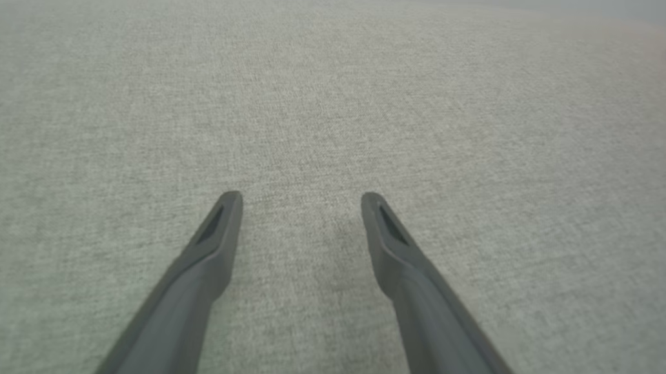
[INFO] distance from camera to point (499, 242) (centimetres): 12.6
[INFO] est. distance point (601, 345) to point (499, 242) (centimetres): 4.4
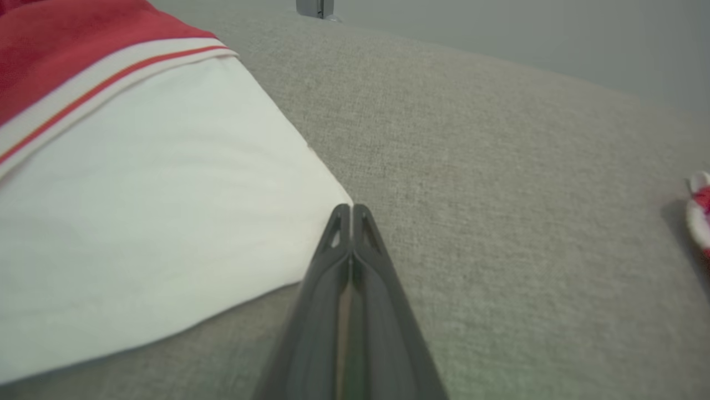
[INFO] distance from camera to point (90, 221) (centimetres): 8.2
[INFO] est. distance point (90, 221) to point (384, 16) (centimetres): 52.3
